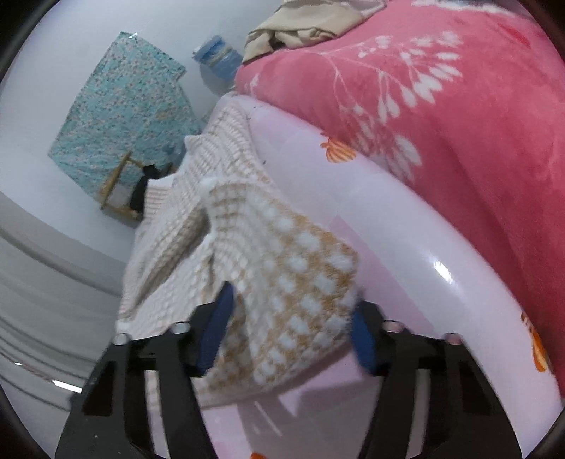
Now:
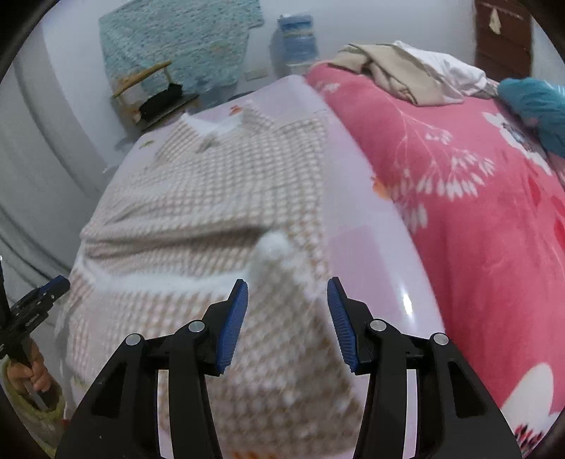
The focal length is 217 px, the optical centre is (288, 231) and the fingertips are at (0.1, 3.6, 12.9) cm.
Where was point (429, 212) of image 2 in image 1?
[413, 139]
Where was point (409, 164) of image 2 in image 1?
[355, 97]
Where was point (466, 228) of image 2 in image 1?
[478, 128]
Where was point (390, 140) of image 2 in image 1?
[323, 88]
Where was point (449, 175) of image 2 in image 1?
[409, 74]
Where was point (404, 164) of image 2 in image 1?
[351, 101]
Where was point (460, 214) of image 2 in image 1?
[457, 114]
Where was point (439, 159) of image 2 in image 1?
[386, 66]
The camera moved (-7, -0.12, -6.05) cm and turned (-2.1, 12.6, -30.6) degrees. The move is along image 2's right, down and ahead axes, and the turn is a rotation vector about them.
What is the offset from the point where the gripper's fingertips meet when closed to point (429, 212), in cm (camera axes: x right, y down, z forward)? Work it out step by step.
Same point in image 1: (413, 139)
Lens distortion: too large to triangulate
Depth by eye ≈ 18.9 cm
Right of the camera ≈ 14.5 cm
Down from the camera ≈ -2.0 cm
From the fingertips = (right, down, depth) - fingertips = (14.5, -2.0, 18.9) - (0.1, 3.6, 12.9) = (14.4, -5.6, 6.0) cm
Between the fingers? no
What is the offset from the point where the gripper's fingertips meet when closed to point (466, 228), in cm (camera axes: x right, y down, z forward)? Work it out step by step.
Same point in image 1: (478, 128)
Lens distortion: too large to triangulate
Depth by eye ≈ 15.4 cm
Right of the camera ≈ 16.8 cm
Down from the camera ≈ -0.3 cm
From the fingertips = (right, down, depth) - fingertips = (16.8, -0.3, 15.4) - (0.1, 3.6, 12.9) = (16.7, -3.9, 2.5) cm
Between the fingers? no
